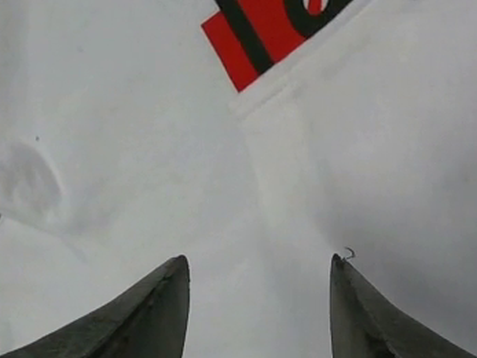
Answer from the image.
would 10 centimeters of forward travel leave the gripper short of the t-shirt at column 254, row 76
Answer yes or no.

no

